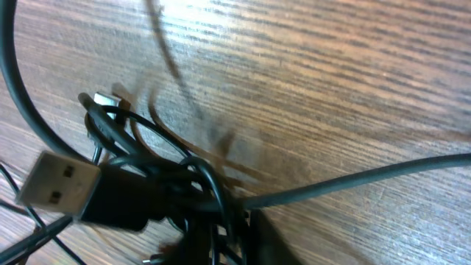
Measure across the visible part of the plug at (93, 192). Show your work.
True size ≈ 1.9 cm
Opposite edges: (87, 221), (100, 164)
Apparent size = √((100 − 87)² + (221 − 164)²) = 58 px
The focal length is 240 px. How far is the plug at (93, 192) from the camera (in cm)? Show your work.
Distance from the camera = focal length × true size / apparent size = 240 × 1.9 / 58 = 7.9 cm
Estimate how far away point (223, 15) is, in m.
0.093
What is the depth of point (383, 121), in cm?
8.7
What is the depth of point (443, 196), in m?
0.089
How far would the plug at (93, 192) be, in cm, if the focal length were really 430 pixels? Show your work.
Distance from the camera = focal length × true size / apparent size = 430 × 1.9 / 58 = 14.1 cm
